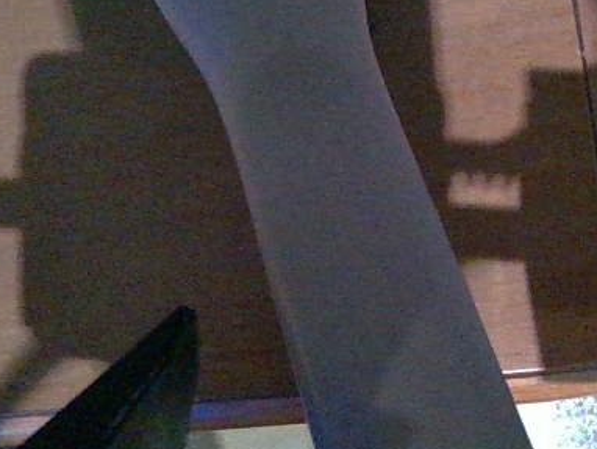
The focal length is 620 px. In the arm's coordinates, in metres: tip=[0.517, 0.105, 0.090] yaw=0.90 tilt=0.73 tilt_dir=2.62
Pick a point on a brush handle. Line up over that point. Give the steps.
Brush handle: pixel (386, 349)
Where the gripper would land: (399, 331)
Error right in the picture ~ -0.002 m
Error up in the picture ~ -0.003 m
Picture right, in the arm's axes = (cos(yaw), sin(yaw)) = (cos(0.90), sin(0.90)) = (0.622, 0.783)
Picture up, in the arm's axes = (-sin(yaw), cos(yaw)) = (-0.783, 0.622)
Move = error right * picture right + error up * picture up = -0.002 * (0.622, 0.783) + (-0.003) * (-0.783, 0.622) = (0.001, -0.003) m
Target = tip + move = (0.517, 0.105) + (0.001, -0.003) = (0.518, 0.102) m
Length of the move = sqrt(0.001**2 + (-0.003)**2) = 0.003 m
Lined up to begin with (within 0.02 m)? 0.003 < 0.02, so yes
